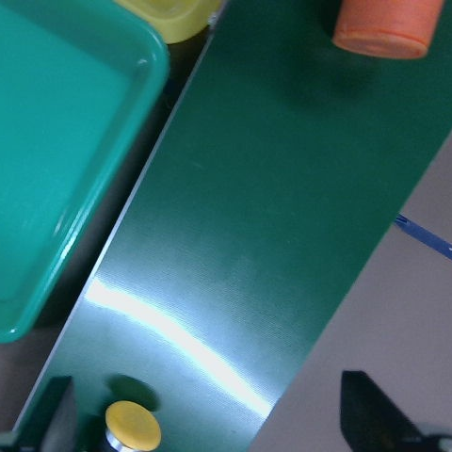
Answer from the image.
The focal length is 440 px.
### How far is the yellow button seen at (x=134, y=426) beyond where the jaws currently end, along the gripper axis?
Around 0.101 m.

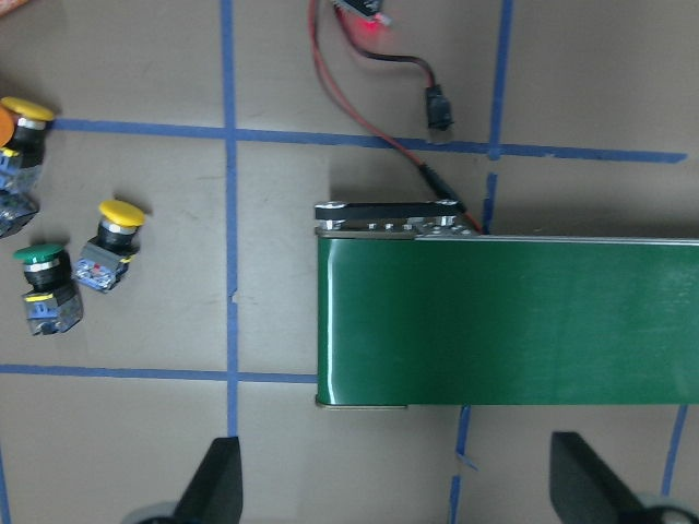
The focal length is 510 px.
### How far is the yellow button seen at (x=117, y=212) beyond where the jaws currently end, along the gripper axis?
Around 0.289 m.

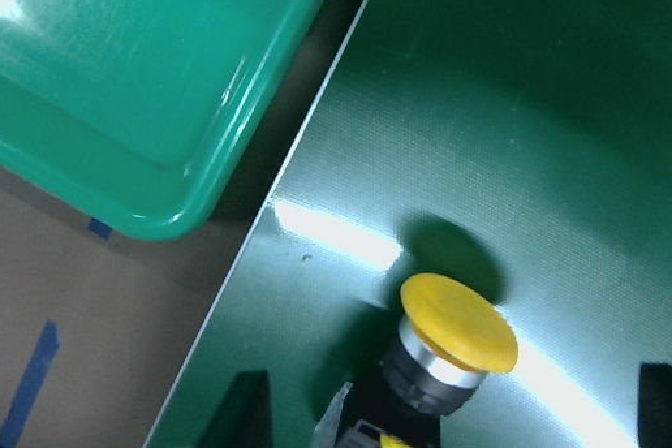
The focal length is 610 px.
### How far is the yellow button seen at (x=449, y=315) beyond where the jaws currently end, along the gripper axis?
Around 0.013 m.

